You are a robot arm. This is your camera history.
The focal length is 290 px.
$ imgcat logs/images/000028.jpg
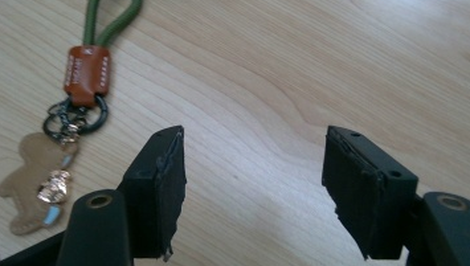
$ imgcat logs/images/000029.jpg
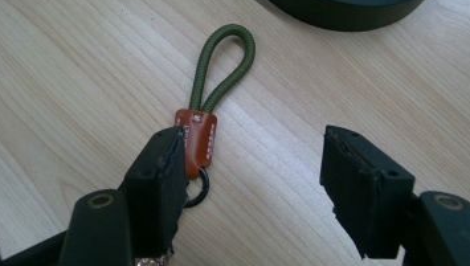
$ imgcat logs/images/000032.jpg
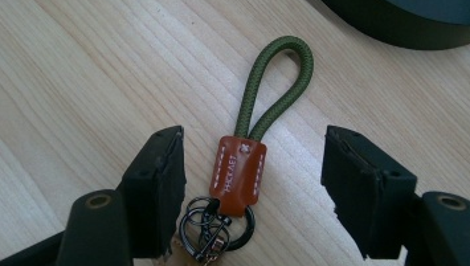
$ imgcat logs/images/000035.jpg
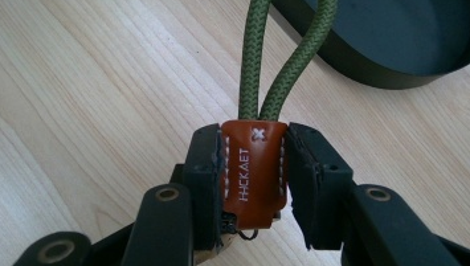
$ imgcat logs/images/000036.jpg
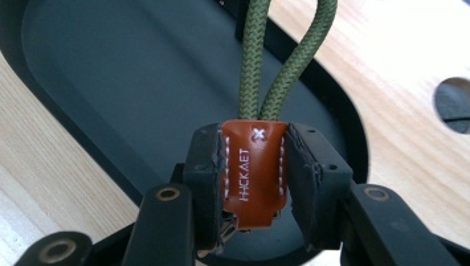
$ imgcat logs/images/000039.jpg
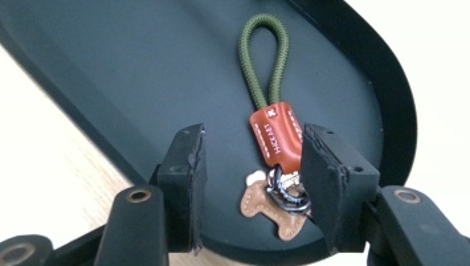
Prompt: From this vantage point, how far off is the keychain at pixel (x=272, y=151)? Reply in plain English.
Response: The camera is 16.2 cm from the keychain at pixel (x=272, y=151).

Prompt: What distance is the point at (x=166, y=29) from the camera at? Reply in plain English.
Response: About 18.7 cm from the camera.

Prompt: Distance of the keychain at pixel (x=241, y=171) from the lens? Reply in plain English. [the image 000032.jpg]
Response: It's about 14.6 cm away.

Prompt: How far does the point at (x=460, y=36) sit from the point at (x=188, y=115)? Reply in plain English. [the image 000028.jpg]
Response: ~20.4 cm

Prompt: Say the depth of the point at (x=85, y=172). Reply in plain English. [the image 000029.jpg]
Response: The camera is 17.4 cm from the point at (x=85, y=172).

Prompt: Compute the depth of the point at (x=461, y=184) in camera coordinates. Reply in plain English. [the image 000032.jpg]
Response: 16.0 cm.

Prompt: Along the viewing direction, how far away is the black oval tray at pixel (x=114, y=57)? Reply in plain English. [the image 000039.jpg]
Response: 18.1 cm.

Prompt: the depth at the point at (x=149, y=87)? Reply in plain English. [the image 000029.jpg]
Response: Around 18.7 cm.

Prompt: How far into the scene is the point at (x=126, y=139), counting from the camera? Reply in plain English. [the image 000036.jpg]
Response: Somewhere near 21.1 cm.

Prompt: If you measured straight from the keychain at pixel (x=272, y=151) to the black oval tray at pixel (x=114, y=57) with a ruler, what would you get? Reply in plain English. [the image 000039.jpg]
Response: ~11.5 cm

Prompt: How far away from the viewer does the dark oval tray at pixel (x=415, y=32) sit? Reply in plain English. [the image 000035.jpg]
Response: Estimated at 22.5 cm.

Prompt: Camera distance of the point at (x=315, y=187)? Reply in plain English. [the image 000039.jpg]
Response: It's 9.1 cm away.

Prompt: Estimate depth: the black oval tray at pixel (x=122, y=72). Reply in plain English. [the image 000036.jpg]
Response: That's 22.1 cm.

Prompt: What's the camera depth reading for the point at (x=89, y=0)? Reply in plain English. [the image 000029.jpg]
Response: I'd say 19.9 cm.

